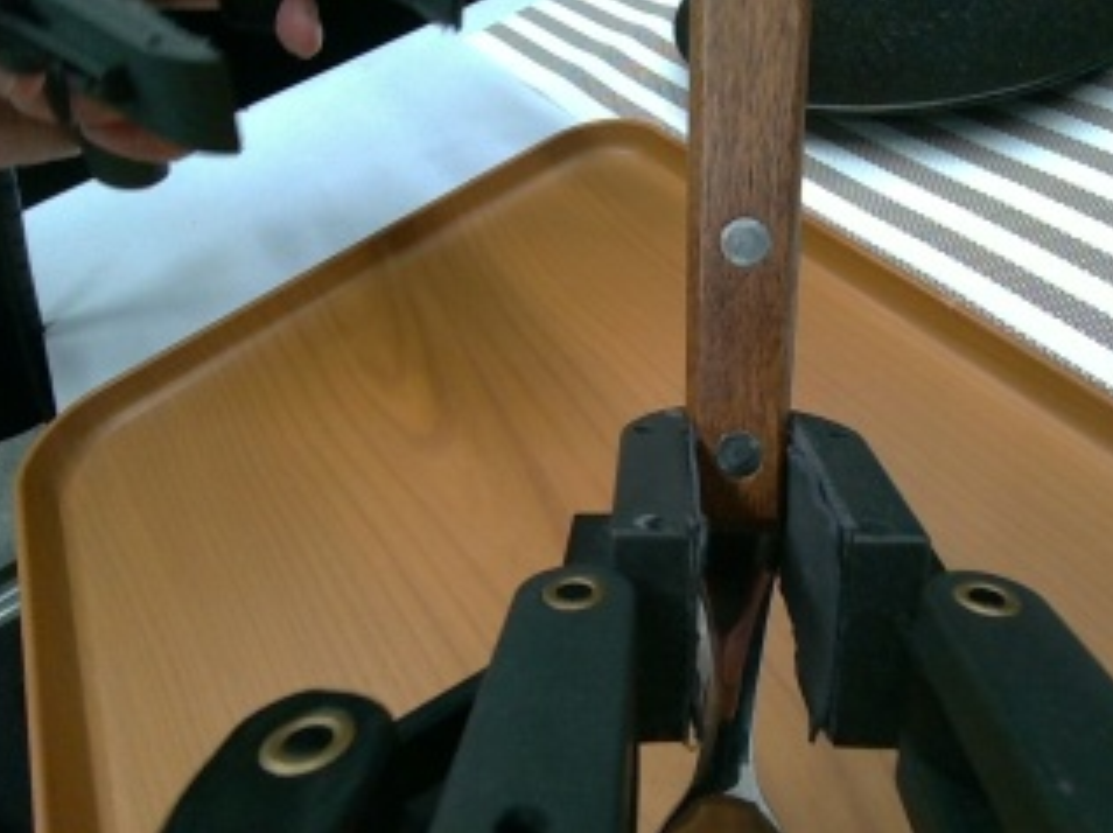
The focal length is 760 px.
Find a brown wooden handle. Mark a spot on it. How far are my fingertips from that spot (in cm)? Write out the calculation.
Where the fingertips would meet: pixel (720, 460), depth ≈ 11.2 cm
Brown wooden handle: pixel (736, 162), depth ≈ 8.0 cm
Ahead = object depth - fingertip depth = 8.0 - 11.2 = -3.2 cm
Right of the fingertips ≈ -0.1 cm
Down from the fingertips ≈ -3.3 cm
Total distance = sqrt(ahead^2 + right^2 + down^2) = sqrt((-3.2)^2 + (-0.1)^2 + (-3.3)^2) = 4.6 cm
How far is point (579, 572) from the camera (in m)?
0.07
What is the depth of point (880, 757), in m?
0.16
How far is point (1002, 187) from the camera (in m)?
0.27
